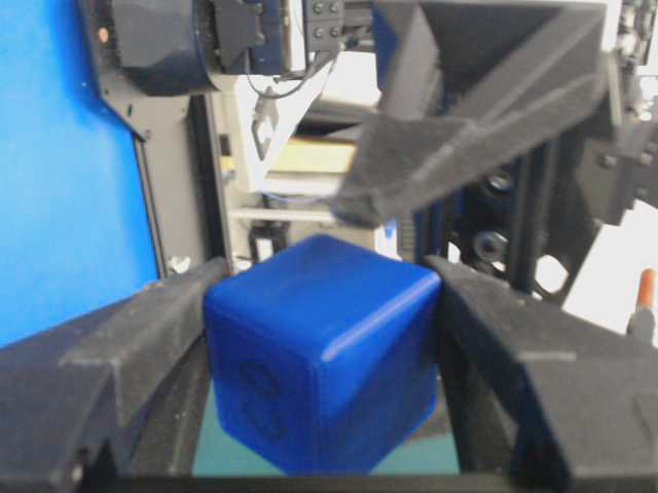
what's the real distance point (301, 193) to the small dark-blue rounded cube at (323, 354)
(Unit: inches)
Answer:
They're about 95.1 inches apart.
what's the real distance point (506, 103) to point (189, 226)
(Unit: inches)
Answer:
They're about 25.4 inches apart.
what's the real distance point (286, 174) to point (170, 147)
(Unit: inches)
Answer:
They're about 71.2 inches apart.
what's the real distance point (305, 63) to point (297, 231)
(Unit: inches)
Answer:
They're about 95.2 inches apart.
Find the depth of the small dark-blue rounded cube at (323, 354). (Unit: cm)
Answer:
Approximately 11.5 centimeters.
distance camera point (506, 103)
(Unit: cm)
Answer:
14.2 centimeters from the camera.
